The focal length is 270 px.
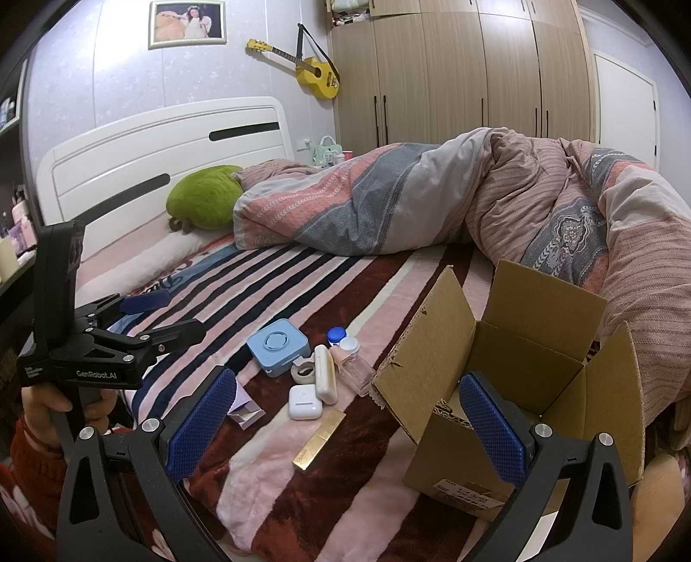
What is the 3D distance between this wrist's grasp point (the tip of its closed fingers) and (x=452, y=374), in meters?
0.150

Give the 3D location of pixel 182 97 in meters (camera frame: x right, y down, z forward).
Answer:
(-0.828, -1.008, 0.878)

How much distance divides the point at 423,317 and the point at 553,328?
151 mm

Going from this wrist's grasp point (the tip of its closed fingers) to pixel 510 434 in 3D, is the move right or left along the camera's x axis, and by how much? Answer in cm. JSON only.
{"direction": "right", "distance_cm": 5.2}

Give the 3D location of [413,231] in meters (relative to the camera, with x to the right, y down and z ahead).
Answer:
(0.164, -0.149, 0.604)

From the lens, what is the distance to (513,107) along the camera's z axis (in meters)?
1.239

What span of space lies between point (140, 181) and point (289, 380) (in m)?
1.091

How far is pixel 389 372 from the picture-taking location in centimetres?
16.5

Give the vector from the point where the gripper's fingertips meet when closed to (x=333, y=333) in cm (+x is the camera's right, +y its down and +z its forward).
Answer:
(-1.9, 2.4, 29.6)

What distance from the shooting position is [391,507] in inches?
8.13

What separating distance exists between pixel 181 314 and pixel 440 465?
0.582 m

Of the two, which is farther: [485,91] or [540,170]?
[485,91]

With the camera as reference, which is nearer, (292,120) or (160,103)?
(160,103)

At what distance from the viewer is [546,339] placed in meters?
0.214

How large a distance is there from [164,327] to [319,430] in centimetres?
20.8

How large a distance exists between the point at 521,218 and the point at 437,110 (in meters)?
1.702

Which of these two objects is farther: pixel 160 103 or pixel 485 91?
pixel 485 91

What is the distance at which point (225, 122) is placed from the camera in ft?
3.588

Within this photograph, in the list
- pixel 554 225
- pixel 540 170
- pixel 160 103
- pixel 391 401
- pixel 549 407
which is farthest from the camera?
pixel 160 103

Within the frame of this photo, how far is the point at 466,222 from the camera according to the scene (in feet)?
1.836

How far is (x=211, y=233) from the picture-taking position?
0.799 metres

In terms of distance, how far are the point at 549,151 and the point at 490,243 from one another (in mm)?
328

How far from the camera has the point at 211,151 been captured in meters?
1.085

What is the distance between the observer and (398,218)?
58.9cm

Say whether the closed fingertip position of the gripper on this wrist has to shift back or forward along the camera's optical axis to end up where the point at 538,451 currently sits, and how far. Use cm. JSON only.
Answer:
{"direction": "back", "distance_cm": 7.7}

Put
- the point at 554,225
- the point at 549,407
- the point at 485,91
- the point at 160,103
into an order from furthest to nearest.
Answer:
the point at 485,91
the point at 160,103
the point at 554,225
the point at 549,407

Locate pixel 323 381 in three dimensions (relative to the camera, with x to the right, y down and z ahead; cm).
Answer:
(-2.7, 11.0, 32.6)
